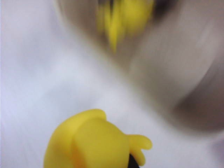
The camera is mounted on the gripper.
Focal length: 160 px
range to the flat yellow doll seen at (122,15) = 14.3 cm.
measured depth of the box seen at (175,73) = 16.6 cm.
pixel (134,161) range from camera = 8.0 cm.
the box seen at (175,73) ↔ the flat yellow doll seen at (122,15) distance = 7.8 cm.
